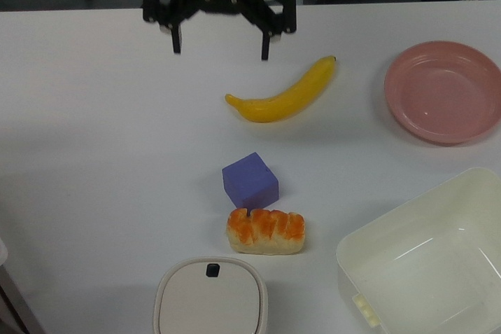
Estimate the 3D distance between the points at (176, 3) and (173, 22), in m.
0.021
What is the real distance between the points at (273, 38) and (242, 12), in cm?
5.4
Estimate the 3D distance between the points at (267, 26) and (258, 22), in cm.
1.4
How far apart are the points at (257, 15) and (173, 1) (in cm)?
8.8
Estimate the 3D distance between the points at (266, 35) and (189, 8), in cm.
8.2
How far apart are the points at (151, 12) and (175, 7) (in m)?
0.030
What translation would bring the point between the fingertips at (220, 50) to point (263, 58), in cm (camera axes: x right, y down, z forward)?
4.6, 1.0, -0.3
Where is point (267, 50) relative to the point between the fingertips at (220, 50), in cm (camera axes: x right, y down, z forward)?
5.1, 0.3, -0.8
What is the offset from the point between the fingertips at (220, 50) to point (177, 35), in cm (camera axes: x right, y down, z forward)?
-3.9, -0.5, -3.5
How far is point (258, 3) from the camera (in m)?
0.621
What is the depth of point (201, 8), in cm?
59.7
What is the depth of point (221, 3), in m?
0.599
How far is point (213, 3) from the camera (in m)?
0.600
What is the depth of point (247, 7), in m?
0.597
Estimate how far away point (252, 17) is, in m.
0.608
